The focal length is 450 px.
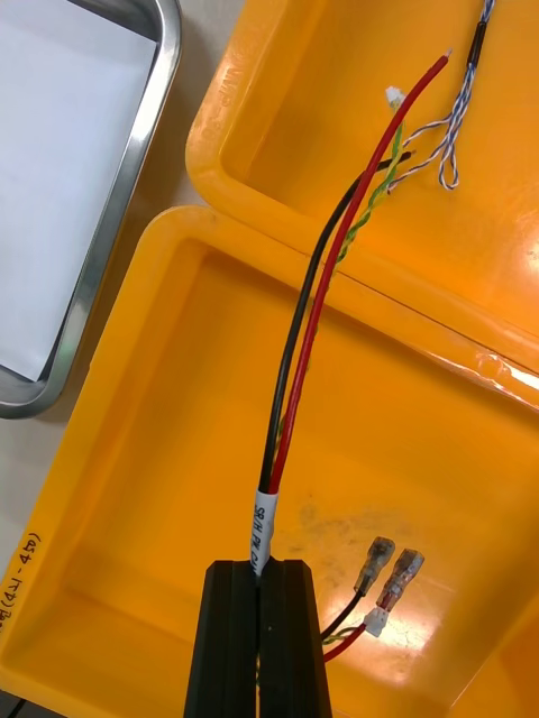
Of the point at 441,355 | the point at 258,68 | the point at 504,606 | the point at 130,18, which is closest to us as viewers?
the point at 258,68

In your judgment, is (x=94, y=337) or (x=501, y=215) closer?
(x=501, y=215)

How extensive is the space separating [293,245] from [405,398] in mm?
133

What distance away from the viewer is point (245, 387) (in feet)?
0.926

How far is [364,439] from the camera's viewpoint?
0.285 meters

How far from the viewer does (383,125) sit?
9.63 inches

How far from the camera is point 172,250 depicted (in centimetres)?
20.2

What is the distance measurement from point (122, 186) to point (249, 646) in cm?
22.0

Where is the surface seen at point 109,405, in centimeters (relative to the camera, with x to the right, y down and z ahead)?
(-7.5, 2.4, 22.2)

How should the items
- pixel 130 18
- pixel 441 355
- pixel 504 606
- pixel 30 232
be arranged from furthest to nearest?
pixel 504 606
pixel 30 232
pixel 130 18
pixel 441 355

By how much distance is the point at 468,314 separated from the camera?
0.202 metres

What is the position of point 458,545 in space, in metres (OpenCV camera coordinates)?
(0.135, 0.127, 0.298)

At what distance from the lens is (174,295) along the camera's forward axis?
25.6 centimetres

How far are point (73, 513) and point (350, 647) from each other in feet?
0.727

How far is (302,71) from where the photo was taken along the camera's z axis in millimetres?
242

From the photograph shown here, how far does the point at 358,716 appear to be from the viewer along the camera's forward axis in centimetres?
33.4

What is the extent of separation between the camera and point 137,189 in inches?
10.30

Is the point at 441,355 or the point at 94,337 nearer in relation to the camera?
the point at 441,355

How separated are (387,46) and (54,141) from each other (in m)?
0.194

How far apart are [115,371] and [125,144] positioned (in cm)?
13.5

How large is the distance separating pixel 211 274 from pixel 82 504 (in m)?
0.166

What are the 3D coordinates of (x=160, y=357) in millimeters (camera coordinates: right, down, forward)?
(-63, -1, 280)
